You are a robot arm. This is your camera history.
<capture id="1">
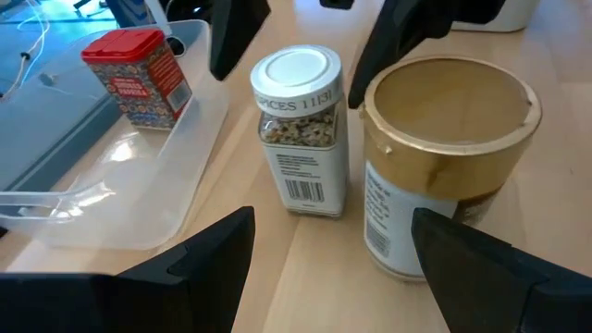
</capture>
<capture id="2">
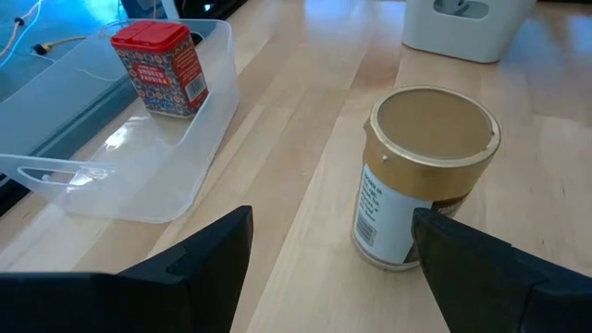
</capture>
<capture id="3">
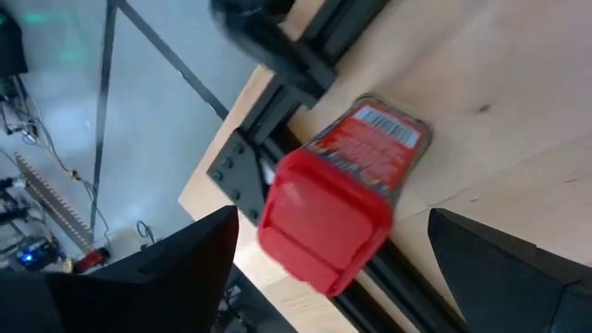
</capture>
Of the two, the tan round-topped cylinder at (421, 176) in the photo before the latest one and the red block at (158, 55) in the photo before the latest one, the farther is the red block.
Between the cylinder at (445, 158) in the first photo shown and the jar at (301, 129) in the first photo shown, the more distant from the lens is the jar.
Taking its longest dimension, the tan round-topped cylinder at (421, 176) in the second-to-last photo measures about 115 mm.
